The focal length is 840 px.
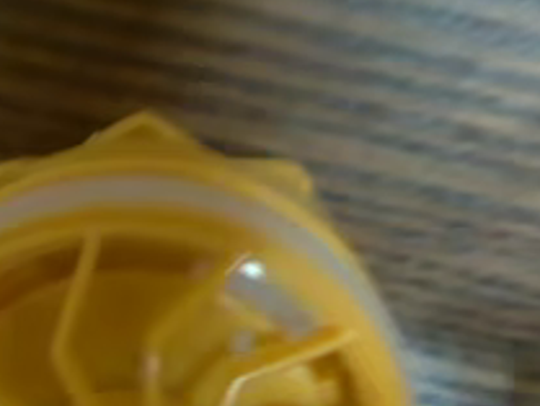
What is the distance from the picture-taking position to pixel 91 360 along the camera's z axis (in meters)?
0.074

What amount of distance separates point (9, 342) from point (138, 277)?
13mm

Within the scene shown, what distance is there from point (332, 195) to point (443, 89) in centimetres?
1.6

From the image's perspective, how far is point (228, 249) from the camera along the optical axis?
0.074 m

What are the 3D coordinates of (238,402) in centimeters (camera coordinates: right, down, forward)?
(-0.3, 1.8, 7.6)

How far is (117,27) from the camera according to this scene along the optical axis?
8.5cm

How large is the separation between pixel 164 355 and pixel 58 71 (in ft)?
0.106

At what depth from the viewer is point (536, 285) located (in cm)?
9.8

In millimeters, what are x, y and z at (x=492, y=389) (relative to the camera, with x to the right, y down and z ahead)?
(26, 22, 103)

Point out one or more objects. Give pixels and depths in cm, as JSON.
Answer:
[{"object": "yellow spoked wheel toy", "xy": [140, 389], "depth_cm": 7.4}]

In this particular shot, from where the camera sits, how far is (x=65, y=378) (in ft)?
0.239

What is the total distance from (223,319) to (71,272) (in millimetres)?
14

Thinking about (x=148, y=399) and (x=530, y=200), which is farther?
(x=530, y=200)

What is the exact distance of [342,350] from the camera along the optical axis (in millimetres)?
76

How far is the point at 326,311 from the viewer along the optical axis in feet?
0.249

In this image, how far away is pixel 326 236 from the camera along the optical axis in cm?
8.0
